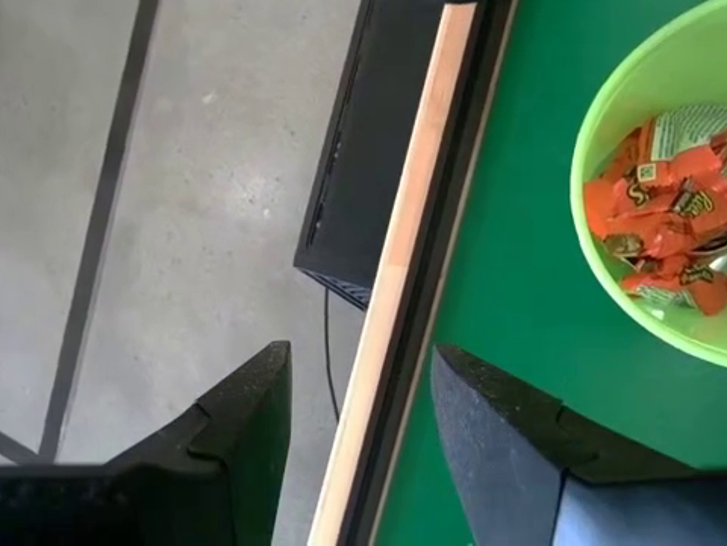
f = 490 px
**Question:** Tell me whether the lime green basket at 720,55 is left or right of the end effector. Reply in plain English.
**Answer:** The side of the gripper that the lime green basket at 720,55 is on is the right.

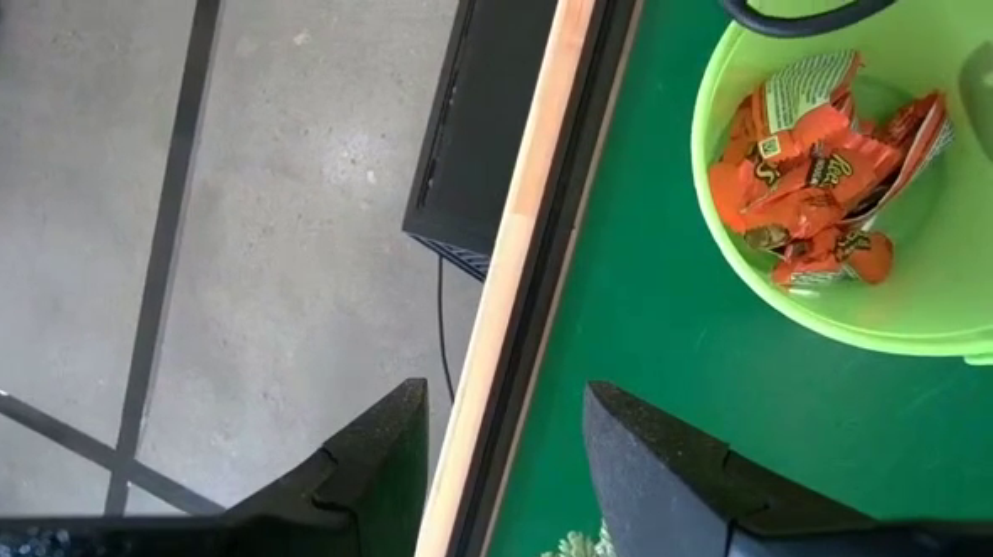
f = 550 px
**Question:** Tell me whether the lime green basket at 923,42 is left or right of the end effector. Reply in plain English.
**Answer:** The side of the gripper that the lime green basket at 923,42 is on is the right.

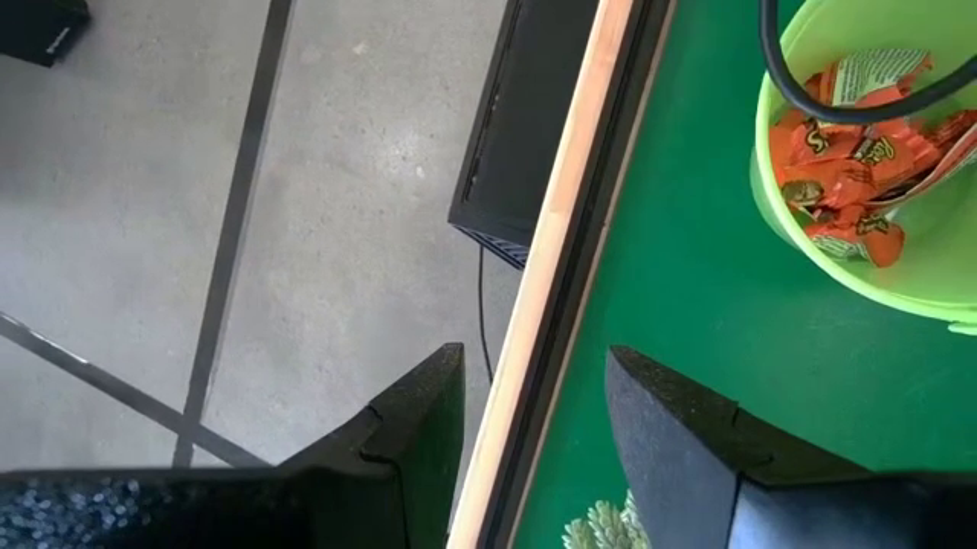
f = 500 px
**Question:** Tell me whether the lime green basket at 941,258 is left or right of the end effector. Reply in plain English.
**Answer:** The side of the gripper that the lime green basket at 941,258 is on is the right.

